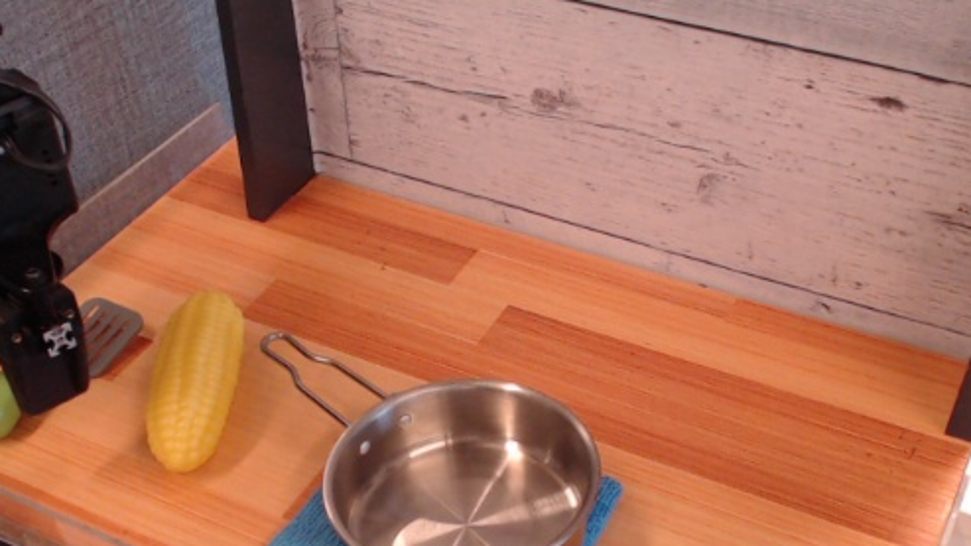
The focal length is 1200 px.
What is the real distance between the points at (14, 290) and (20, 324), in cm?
1.2
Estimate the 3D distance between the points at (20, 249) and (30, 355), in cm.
3.7
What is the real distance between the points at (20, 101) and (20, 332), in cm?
7.6
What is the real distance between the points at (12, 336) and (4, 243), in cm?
3.3
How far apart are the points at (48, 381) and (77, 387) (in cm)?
1.3
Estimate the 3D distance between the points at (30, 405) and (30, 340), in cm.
3.1
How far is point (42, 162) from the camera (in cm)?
41.4
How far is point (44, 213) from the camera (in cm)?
42.3
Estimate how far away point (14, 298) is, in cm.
40.5
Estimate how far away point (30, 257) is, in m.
0.40
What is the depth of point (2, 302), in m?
0.41
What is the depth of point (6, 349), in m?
0.41
